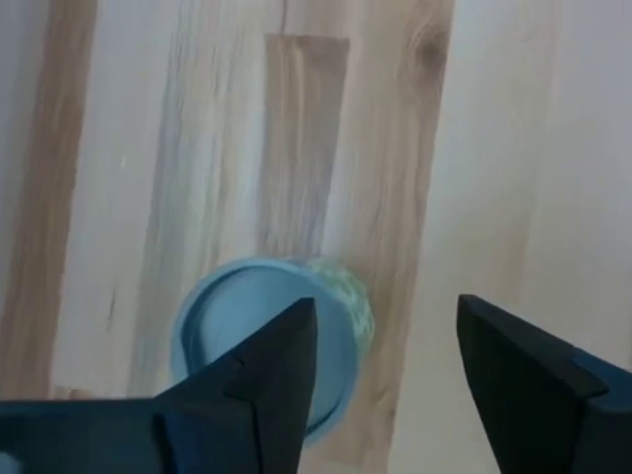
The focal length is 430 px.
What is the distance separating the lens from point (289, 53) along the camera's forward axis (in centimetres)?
19.6

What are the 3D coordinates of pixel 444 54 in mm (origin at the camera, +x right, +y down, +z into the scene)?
(55, -79, 180)

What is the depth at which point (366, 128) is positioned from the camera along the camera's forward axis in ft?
0.615

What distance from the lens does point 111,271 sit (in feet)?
0.702

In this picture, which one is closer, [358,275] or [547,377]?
[547,377]

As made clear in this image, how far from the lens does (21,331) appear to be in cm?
22.5

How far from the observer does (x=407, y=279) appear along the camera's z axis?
7.17 inches

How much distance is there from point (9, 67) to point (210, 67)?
0.361 feet

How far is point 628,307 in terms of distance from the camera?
0.162m

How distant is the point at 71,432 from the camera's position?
37 mm

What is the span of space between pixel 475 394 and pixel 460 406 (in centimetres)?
9.5

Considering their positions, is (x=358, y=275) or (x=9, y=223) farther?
(x=9, y=223)

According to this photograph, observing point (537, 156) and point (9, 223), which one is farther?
point (9, 223)

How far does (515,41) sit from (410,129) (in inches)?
2.24

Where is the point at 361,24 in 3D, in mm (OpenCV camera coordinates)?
(20, -95, 189)

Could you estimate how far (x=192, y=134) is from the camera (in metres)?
0.206

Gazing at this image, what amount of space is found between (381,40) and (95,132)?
145 mm
